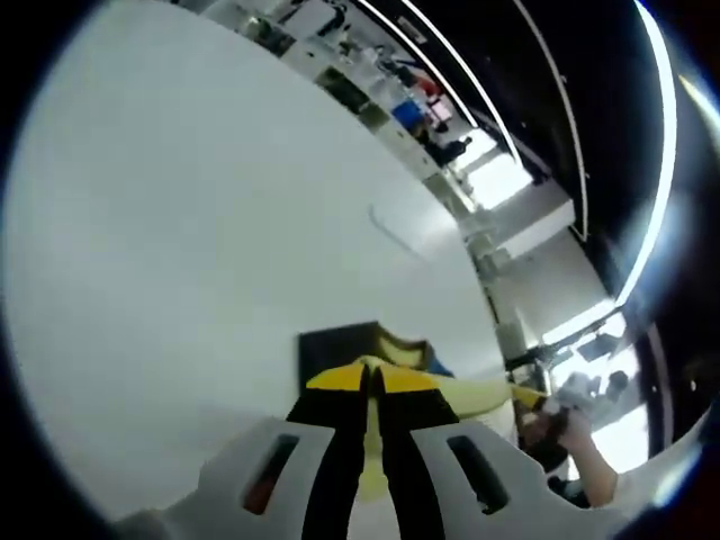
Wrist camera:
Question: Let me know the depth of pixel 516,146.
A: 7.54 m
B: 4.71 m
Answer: B: 4.71 m

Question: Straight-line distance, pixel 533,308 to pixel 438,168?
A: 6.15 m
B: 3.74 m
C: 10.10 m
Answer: B: 3.74 m

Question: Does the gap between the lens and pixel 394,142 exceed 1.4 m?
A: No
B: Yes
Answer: B: Yes

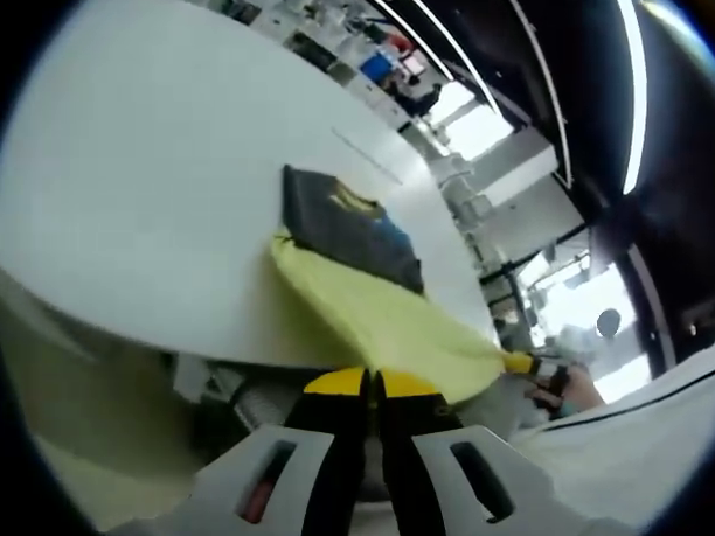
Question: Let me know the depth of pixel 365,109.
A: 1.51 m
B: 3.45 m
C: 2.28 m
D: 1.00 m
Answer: D: 1.00 m

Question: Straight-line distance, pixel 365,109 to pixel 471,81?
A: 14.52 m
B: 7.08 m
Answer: B: 7.08 m

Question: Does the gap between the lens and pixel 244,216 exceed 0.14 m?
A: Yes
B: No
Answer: A: Yes

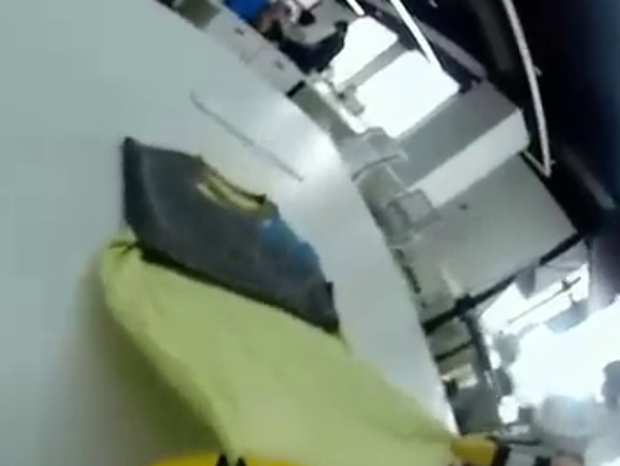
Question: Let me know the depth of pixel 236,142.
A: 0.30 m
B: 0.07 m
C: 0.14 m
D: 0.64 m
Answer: D: 0.64 m

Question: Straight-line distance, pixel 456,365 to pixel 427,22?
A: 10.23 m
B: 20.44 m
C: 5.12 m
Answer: C: 5.12 m

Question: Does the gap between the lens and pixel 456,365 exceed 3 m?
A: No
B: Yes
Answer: A: No

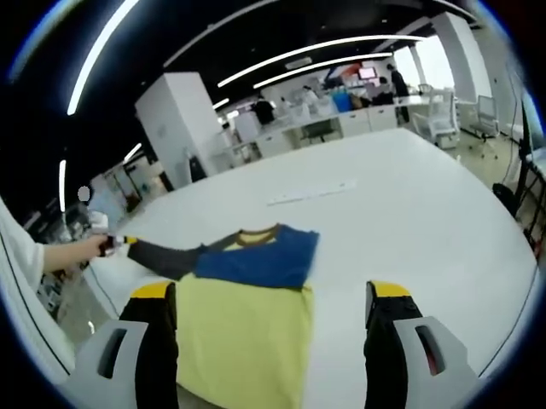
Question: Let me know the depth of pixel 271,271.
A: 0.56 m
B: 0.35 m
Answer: B: 0.35 m

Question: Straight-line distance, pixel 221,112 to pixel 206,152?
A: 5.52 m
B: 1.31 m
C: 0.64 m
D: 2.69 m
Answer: A: 5.52 m

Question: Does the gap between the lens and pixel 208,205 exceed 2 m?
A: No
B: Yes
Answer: A: No

